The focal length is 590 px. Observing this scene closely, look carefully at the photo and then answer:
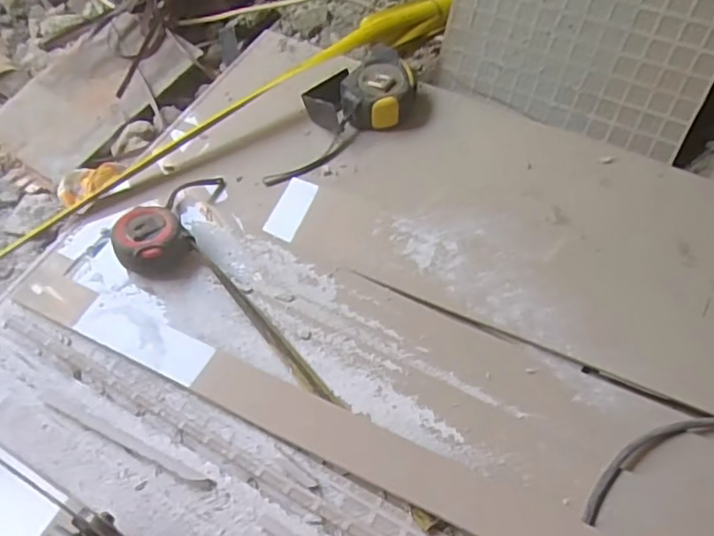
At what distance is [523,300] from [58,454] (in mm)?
388

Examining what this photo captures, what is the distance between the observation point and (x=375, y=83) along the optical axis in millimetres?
651

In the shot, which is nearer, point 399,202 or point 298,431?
point 298,431

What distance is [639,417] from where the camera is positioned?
452 millimetres

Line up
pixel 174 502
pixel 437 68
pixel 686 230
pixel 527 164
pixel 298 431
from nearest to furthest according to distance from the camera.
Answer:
pixel 174 502, pixel 298 431, pixel 686 230, pixel 527 164, pixel 437 68

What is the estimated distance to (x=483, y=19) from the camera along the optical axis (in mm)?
688

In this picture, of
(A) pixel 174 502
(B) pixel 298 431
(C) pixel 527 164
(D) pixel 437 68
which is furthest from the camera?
(D) pixel 437 68

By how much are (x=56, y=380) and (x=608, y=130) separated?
0.615 m

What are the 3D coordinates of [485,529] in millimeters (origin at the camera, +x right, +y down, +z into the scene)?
(87, 176, 401)

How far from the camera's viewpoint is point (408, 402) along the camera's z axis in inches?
18.15

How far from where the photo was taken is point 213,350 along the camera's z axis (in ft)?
1.601

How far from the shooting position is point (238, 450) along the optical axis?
443mm

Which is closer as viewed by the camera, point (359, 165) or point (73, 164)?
point (359, 165)

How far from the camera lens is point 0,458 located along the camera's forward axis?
41.8cm

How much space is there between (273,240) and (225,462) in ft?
0.718

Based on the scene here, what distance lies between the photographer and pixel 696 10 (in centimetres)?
58.9

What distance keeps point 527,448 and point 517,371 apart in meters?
0.065

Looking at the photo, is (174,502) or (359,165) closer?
(174,502)

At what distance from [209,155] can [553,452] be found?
1.527 feet

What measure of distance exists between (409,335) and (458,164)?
231mm

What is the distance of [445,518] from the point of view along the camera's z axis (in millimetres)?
405

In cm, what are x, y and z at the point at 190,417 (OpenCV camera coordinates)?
(-12.9, 11.5, 46.0)

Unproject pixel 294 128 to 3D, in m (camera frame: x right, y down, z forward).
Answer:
(-0.071, -0.159, 0.678)
